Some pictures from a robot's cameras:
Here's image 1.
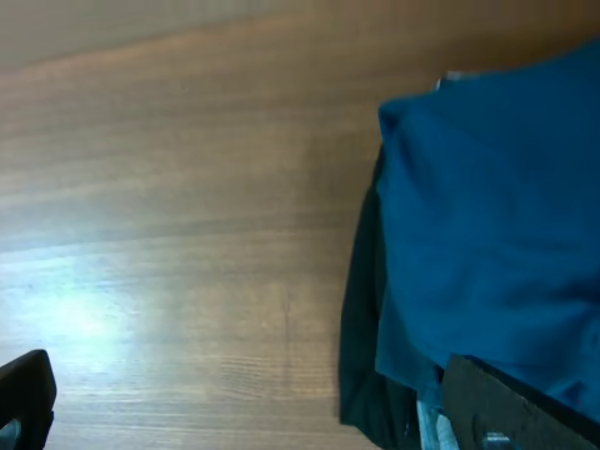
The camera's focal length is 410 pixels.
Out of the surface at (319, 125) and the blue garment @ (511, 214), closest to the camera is the blue garment @ (511, 214).
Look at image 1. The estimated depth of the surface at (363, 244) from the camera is thirty-six centimetres.
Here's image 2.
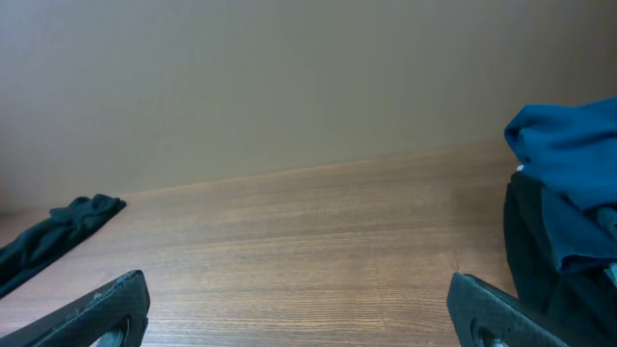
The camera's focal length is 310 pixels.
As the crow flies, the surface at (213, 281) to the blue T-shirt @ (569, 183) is thirty-nine centimetres.
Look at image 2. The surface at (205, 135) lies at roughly sixty-five centimetres from the camera.
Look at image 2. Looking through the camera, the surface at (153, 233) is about fifty-five centimetres away.
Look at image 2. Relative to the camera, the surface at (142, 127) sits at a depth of sixty-six centimetres.
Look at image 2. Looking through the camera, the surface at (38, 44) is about sixty centimetres away.
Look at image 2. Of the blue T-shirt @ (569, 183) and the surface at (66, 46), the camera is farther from the surface at (66, 46).
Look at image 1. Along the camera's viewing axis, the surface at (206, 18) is forty-three centimetres out.
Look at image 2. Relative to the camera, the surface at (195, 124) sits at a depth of sixty-four centimetres.
